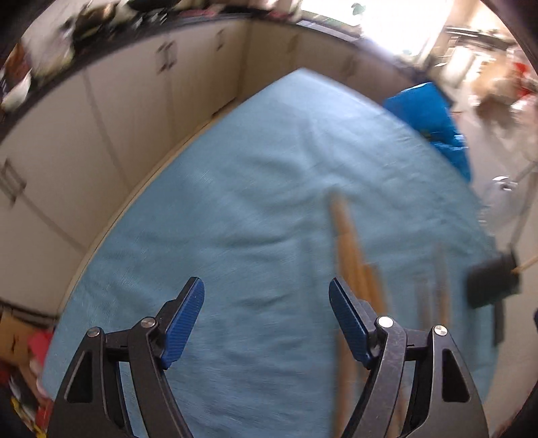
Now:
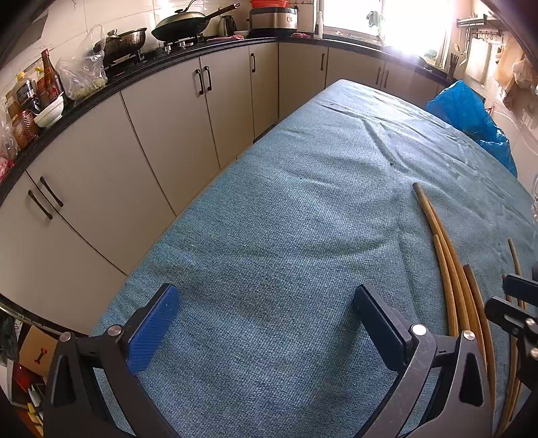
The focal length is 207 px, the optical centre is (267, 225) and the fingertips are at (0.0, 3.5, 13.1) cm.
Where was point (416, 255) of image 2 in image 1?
[316, 251]
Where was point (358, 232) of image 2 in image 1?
[263, 229]
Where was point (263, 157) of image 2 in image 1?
[196, 158]
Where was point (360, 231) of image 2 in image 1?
[265, 228]
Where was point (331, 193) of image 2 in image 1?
[248, 193]
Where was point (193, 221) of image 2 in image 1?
[134, 215]
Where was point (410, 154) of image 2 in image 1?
[343, 153]
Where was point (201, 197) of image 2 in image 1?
[142, 194]
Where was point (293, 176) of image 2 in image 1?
[217, 177]
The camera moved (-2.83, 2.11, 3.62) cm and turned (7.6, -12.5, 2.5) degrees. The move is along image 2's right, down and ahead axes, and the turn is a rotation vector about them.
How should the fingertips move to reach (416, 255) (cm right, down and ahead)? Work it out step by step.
In image 1: (316, 251)
Lens distortion: too large to triangulate
Depth ≈ 12.3 cm
Right of the camera ≈ 11.0 cm
Down from the camera ≈ 2.2 cm
Offset = (right, down, depth) - fingertips = (11.0, 2.2, 12.3) - (0.0, 3.5, 13.1) = (11.0, -1.3, -0.8) cm
Between the fingers? no
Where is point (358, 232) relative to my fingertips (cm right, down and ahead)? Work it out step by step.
In image 1: (263, 229)
Lens distortion: too large to triangulate
Depth ≈ 13.6 cm
Right of the camera ≈ 6.4 cm
Down from the camera ≈ 0.5 cm
Offset = (right, down, depth) - fingertips = (6.4, 0.5, 13.6) - (0.0, 3.5, 13.1) = (6.4, -3.0, 0.5) cm
Between the fingers? no
